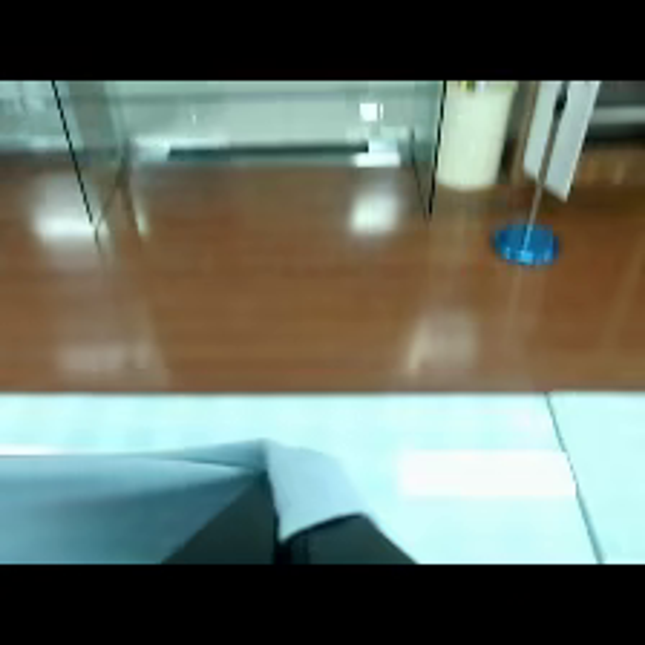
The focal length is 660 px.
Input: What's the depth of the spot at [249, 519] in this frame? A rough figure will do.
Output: 15cm
